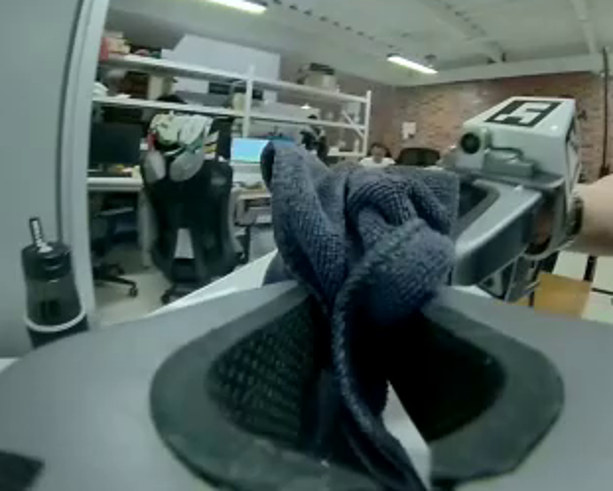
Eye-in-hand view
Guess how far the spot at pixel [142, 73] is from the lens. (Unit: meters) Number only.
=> 2.8
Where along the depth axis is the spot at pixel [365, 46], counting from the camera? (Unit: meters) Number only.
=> 3.7
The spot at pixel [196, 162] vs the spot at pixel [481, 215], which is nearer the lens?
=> spot at pixel [481, 215]
